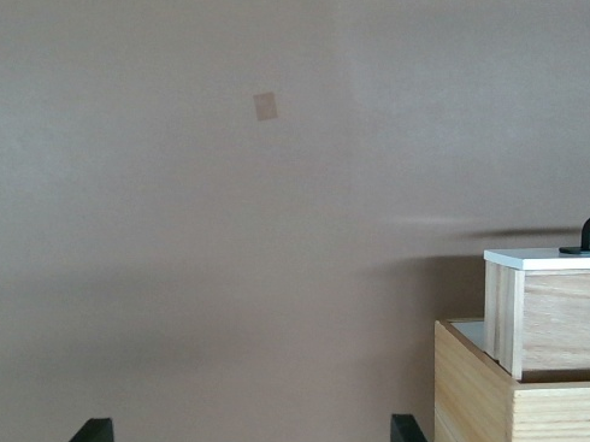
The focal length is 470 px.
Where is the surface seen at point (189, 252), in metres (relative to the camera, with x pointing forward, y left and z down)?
(0.566, 0.129, 0.039)

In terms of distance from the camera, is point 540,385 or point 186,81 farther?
point 186,81

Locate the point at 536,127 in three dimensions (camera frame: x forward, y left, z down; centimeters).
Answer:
(56.1, -28.4, -11.0)

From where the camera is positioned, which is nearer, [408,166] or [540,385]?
[540,385]

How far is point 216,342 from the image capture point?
0.576m

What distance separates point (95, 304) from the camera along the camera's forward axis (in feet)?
1.866

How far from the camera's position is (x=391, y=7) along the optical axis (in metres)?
0.548

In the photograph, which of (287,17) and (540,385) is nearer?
(540,385)

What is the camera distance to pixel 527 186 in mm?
566

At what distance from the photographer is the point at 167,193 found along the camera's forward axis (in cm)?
56.0

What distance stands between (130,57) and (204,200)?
0.185 meters

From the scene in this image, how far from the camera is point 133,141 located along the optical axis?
0.554 metres

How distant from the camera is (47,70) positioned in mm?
546

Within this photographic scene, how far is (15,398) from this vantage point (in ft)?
1.892

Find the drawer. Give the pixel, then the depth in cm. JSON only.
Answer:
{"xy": [582, 314], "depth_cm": 41.1}

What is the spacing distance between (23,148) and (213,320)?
0.308 meters

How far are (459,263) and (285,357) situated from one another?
24.4cm

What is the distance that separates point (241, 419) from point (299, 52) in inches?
18.01
